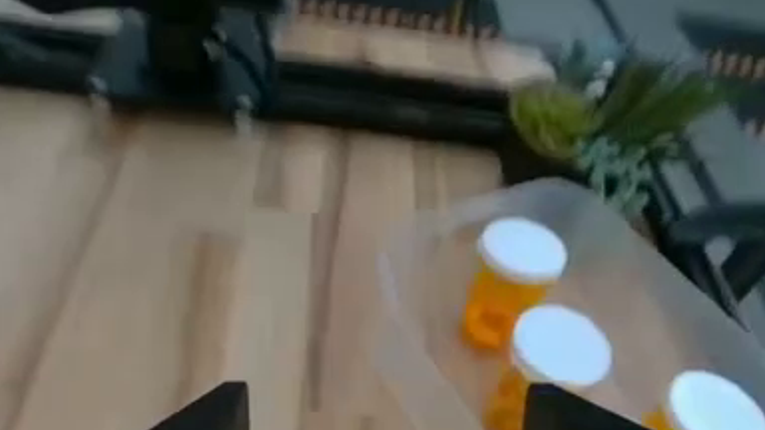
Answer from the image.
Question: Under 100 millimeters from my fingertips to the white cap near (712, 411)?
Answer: no

